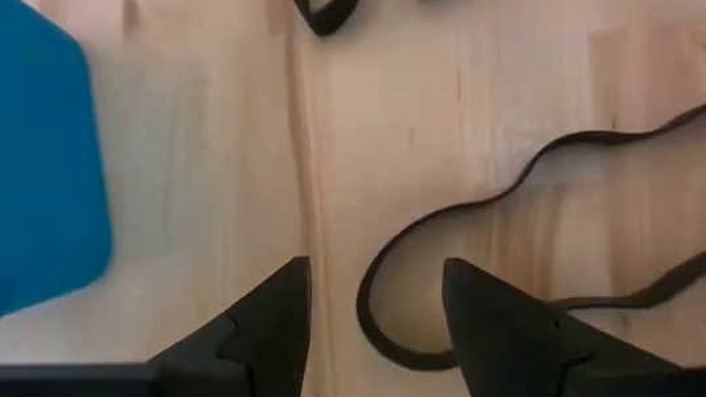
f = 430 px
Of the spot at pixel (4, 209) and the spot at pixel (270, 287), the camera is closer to the spot at pixel (270, 287).
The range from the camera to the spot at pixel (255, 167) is 16.1 cm.
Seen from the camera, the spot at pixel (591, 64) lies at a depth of 14.0 cm.
